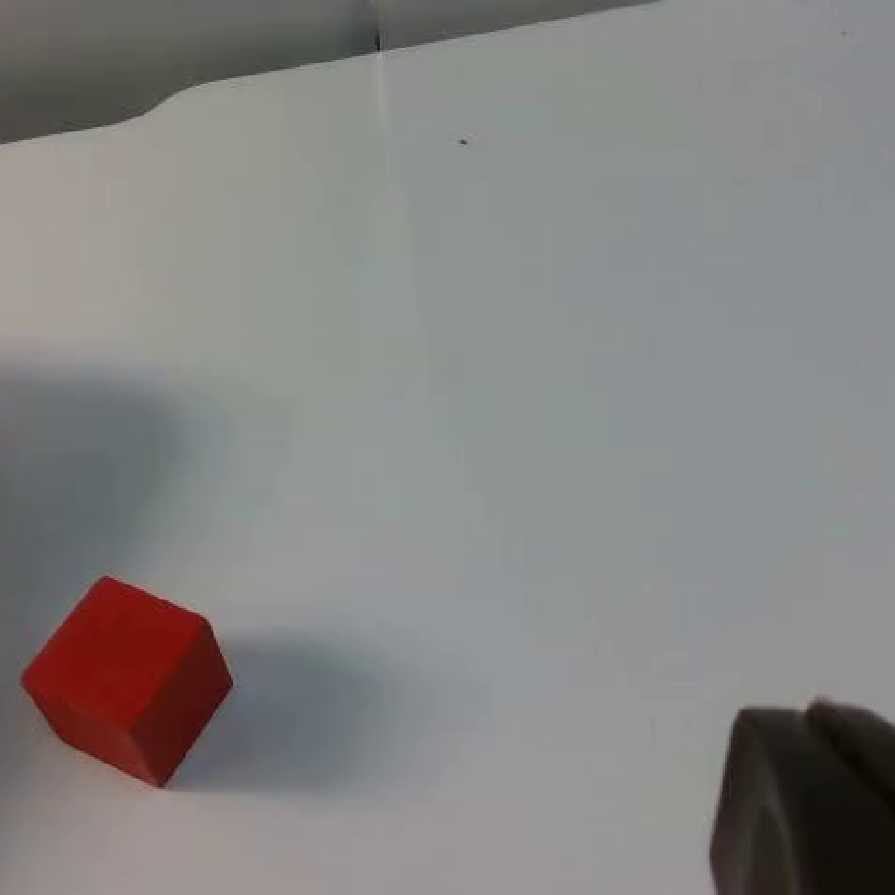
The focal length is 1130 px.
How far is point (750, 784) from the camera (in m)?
0.111
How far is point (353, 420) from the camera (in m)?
0.529
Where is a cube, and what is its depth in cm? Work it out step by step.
Position in the image: (127, 677)
Edges: (57, 628), (204, 726)
Apparent size = sqrt((204 - 57)**2 + (726 - 628)**2) = 177 px
Physical size ~ 6.5 cm
Distance = focal length * physical size / apparent size = 1130 * 6.5 / 177 = 41.5 cm
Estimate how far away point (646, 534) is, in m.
0.466
